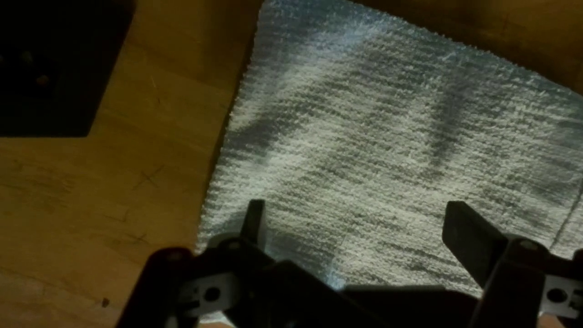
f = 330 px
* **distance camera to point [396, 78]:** 0.177 m
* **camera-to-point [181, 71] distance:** 0.199 m
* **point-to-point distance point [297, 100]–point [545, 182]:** 0.133 m
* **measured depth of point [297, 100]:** 0.182 m
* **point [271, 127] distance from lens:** 0.182 m
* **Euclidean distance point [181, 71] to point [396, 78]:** 0.123 m
